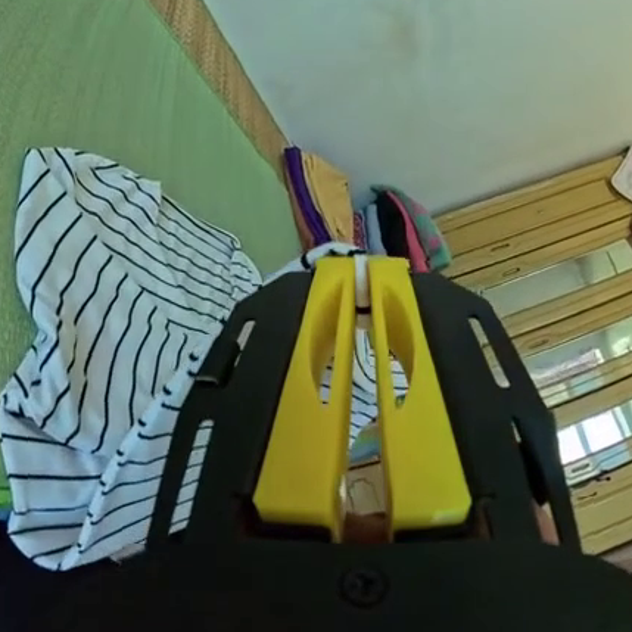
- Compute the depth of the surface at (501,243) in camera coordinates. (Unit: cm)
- 261.3 cm
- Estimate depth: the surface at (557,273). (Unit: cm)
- 248.5 cm
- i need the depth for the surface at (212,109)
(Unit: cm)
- 105.9 cm
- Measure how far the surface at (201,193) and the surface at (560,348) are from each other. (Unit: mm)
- 2448 mm
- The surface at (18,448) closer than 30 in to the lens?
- yes
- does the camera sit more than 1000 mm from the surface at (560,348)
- yes
